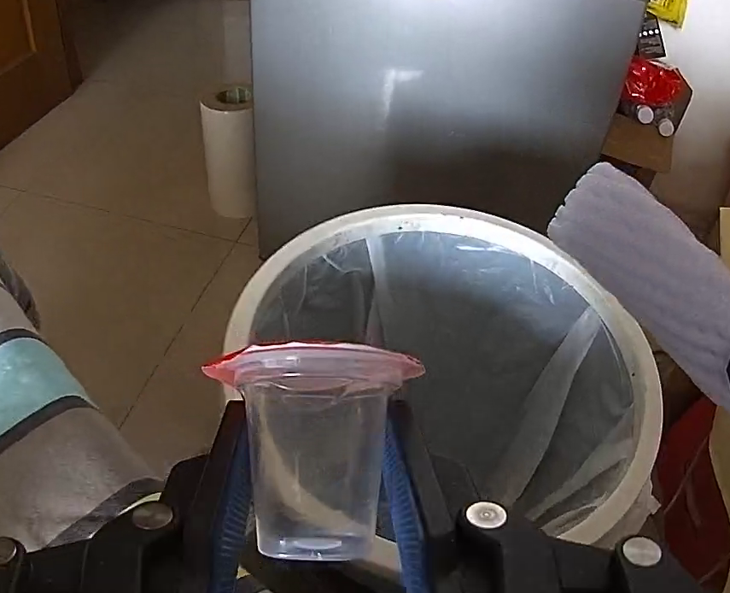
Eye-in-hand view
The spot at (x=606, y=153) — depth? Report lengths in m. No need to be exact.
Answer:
Approximately 0.87 m
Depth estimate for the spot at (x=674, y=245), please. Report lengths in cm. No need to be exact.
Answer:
Approximately 14 cm
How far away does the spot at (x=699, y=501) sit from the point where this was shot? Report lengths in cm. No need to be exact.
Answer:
Approximately 57 cm
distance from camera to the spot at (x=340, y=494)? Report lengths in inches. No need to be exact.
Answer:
Approximately 4 in
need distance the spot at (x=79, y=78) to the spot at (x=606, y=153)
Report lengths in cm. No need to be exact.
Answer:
Approximately 156 cm
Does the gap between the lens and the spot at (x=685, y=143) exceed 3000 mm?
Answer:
No
